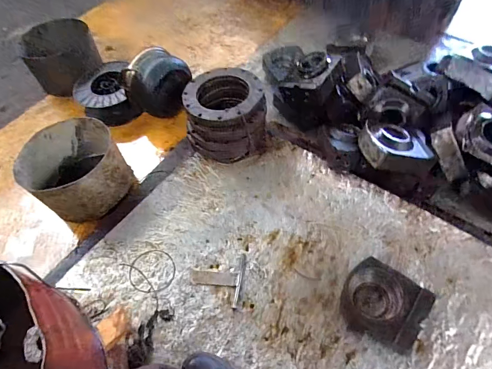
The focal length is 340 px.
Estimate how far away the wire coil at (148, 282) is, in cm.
91.0
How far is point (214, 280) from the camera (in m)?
0.903
